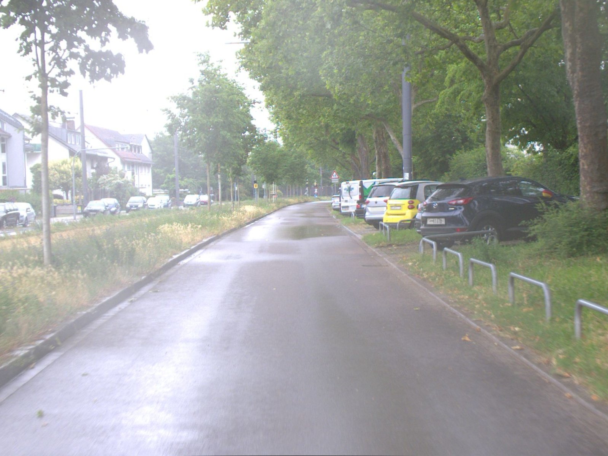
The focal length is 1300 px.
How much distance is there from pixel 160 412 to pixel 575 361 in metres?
3.54

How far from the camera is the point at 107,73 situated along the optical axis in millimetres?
18476

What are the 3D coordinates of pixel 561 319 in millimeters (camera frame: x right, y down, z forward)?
(2497, 876, 12662)

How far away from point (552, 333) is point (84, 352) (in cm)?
426

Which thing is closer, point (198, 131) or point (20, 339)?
point (20, 339)

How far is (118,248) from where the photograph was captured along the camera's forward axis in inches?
838

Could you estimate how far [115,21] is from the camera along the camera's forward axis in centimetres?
1811

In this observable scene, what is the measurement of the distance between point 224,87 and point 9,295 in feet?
124

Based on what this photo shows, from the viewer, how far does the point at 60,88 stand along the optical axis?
17.6 m

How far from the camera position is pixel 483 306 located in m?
15.3

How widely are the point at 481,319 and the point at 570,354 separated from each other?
3444mm

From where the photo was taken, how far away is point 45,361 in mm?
10857

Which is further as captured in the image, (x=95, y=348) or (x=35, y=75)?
(x=35, y=75)

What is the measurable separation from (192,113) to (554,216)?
2780cm

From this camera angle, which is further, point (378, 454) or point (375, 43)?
point (375, 43)

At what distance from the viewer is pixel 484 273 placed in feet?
60.1

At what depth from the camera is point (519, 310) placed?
1398 cm

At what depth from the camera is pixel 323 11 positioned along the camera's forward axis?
32127 millimetres

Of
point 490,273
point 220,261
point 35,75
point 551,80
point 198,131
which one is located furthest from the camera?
point 198,131

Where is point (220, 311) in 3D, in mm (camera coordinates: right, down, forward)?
(-982, 969, 15225)

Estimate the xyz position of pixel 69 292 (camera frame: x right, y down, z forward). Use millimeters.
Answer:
(-2697, 737, 14929)

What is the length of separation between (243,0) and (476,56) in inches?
349

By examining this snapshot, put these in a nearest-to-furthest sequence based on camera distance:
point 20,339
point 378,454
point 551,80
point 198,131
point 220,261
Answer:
point 378,454, point 20,339, point 220,261, point 551,80, point 198,131
